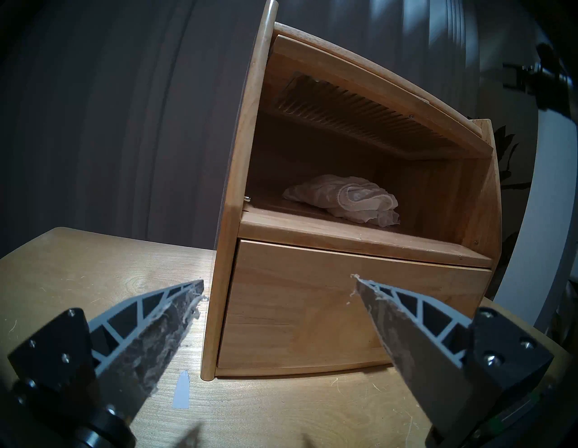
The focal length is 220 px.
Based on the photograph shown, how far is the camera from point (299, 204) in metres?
0.351

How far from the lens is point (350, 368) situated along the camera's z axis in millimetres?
251

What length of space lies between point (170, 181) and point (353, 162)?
2.321 ft

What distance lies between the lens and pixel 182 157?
853 millimetres

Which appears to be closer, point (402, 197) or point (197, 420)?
point (197, 420)

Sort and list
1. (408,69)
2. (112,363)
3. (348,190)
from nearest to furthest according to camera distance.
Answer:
(112,363) → (348,190) → (408,69)

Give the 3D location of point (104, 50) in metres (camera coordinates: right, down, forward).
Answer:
(-0.732, -0.695, 0.659)

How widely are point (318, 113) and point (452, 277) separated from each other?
30.3 cm

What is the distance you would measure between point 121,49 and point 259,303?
1.110m

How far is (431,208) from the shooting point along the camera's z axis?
1.341ft

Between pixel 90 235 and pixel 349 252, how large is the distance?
20.94 inches

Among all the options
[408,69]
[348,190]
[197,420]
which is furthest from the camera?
[408,69]

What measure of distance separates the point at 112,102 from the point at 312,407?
1098 millimetres

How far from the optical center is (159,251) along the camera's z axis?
44.2 centimetres

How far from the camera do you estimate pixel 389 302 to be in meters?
0.084

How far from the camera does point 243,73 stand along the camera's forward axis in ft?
2.830

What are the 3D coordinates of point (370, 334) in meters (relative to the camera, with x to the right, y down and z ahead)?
(0.097, 0.127, 0.238)

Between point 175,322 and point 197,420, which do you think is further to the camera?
point 197,420

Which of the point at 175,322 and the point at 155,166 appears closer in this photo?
the point at 175,322

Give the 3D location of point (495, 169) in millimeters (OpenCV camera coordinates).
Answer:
(336, -85, 294)

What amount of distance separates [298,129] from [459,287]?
0.443m

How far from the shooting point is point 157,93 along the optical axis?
30.54 inches

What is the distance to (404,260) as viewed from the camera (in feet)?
0.735
